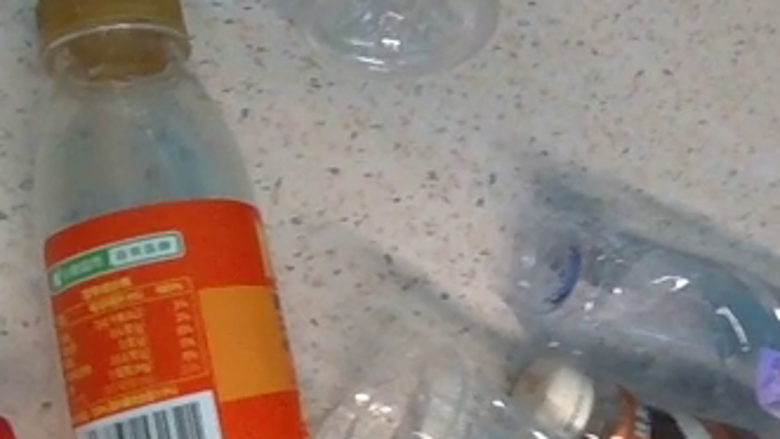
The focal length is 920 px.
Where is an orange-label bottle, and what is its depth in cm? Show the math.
Position in the image: (187, 418)
Endpoints: (66, 386), (284, 335)
Size in pixels = √((284 − 66)² + (386 − 335)²) = 224 px
True size ≈ 5.3 cm
Distance from the camera = focal length × true size ÷ size in pixels = 920 × 5.3 ÷ 224 = 21.8 cm
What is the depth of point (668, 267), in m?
0.325
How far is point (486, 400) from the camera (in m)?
0.265
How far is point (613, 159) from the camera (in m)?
0.397
